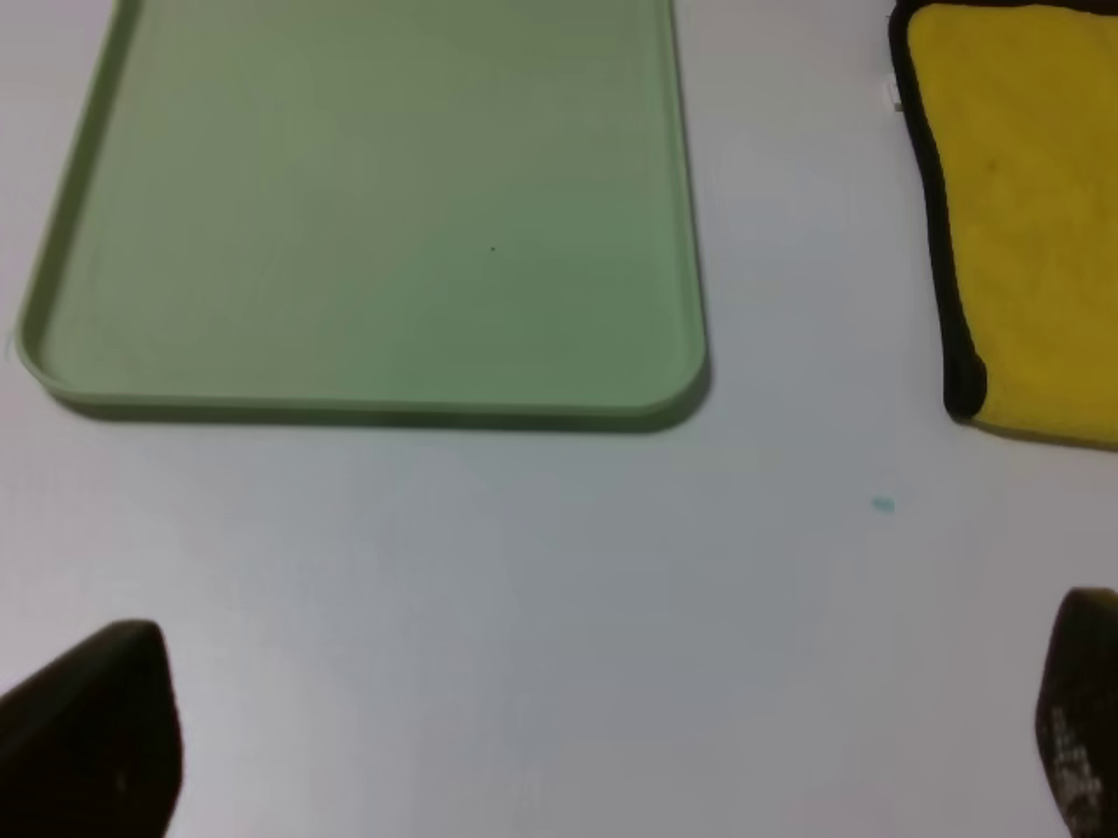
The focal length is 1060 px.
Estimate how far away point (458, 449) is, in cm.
40.2
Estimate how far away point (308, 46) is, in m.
0.512
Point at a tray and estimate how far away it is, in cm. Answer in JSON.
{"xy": [367, 210], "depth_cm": 46.0}
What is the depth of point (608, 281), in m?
0.448
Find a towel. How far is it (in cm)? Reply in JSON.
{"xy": [1031, 192], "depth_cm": 49.1}
